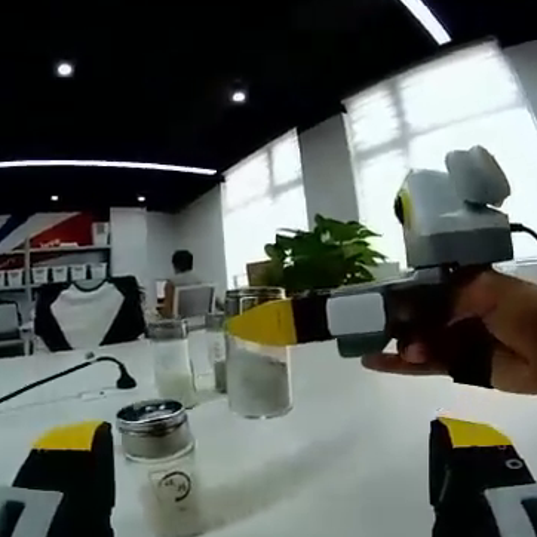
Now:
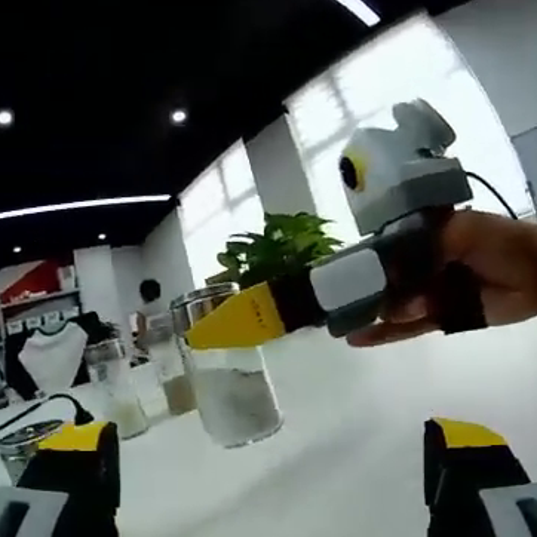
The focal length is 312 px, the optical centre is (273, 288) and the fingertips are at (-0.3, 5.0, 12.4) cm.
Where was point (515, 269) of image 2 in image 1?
[531, 342]
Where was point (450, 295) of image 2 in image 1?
[462, 349]
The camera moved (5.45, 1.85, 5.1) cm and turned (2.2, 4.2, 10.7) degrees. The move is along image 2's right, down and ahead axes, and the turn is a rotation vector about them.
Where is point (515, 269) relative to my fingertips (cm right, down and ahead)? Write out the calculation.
Same point in image 1: (531, 342)
Lens distortion: too large to triangulate
Depth by eye ≈ 13.4 cm
Right of the camera ≈ 13.3 cm
Down from the camera ≈ -1.1 cm
From the fingertips = (right, down, depth) - fingertips = (13.3, -1.1, 13.4) - (-0.3, 5.0, 12.4) = (13.6, -6.1, 1.0) cm
Would the fingertips close on that exact spot? no
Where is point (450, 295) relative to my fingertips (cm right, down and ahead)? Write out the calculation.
Same point in image 1: (462, 349)
Lens distortion: too large to triangulate
Depth by eye ≈ 15.5 cm
Right of the camera ≈ 9.9 cm
Down from the camera ≈ 0.4 cm
From the fingertips = (right, down, depth) - fingertips = (9.9, 0.4, 15.5) - (-0.3, 5.0, 12.4) = (10.2, -4.6, 3.1) cm
Would the fingertips close on that exact spot? no
